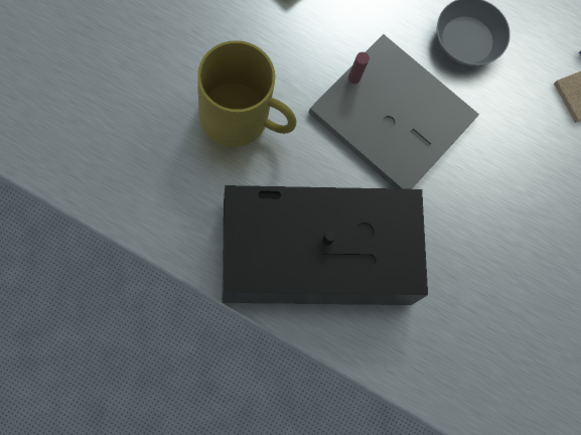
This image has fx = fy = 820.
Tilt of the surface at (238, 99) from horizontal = 0°
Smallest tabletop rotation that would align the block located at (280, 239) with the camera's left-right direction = 0°
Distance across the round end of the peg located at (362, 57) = 1.6 cm
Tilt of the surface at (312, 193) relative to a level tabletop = 0°
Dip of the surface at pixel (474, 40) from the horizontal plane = 0°
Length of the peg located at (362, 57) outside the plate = 5.7 cm
